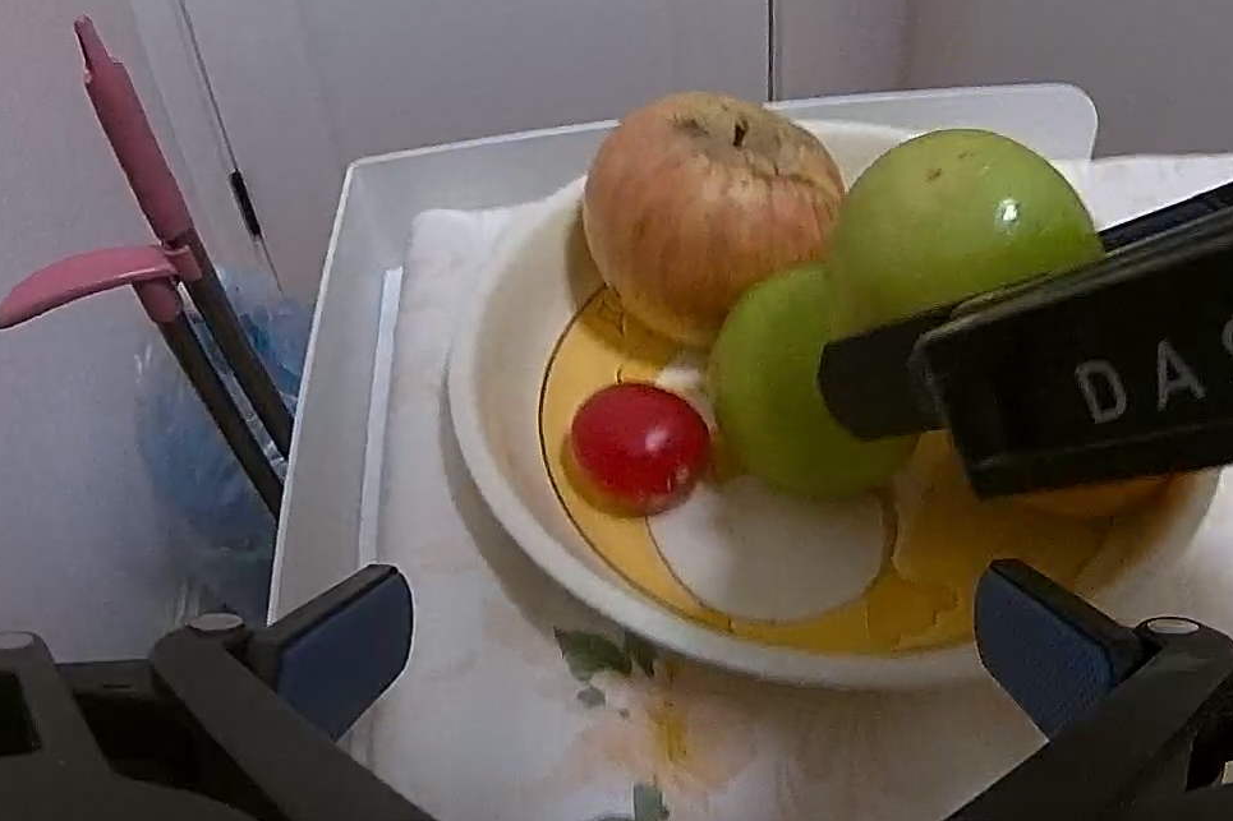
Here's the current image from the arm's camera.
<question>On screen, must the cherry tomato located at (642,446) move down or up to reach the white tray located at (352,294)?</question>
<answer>Up.</answer>
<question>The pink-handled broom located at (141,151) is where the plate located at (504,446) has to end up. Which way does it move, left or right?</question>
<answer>Left.</answer>
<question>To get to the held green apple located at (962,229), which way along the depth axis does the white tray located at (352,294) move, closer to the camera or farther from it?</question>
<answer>Closer.</answer>
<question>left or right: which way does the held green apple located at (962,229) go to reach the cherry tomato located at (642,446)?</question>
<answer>Left.</answer>
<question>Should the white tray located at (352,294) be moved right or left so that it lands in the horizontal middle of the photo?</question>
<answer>Right.</answer>
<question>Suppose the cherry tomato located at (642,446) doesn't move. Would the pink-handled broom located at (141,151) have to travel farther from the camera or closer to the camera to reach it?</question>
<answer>Closer.</answer>
